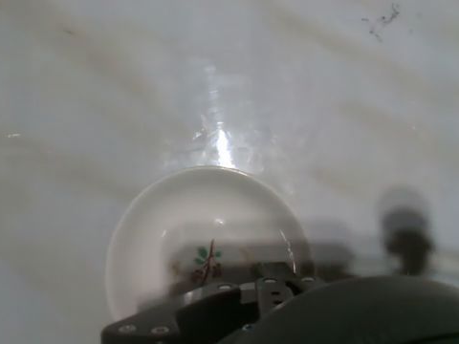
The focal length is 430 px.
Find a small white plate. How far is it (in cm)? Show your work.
Location: (208, 224)
Edge pixels: (107, 257), (287, 205)
Apparent size = sqrt((287 - 107)^2 + (257 - 205)^2) = 187 px
Physical size ≈ 9.8 cm
Distance = focal length * physical size / apparent size = 430 * 9.8 / 187 = 22.5 cm
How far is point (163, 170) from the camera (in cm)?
23.3
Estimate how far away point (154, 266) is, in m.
0.227
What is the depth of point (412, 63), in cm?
23.4
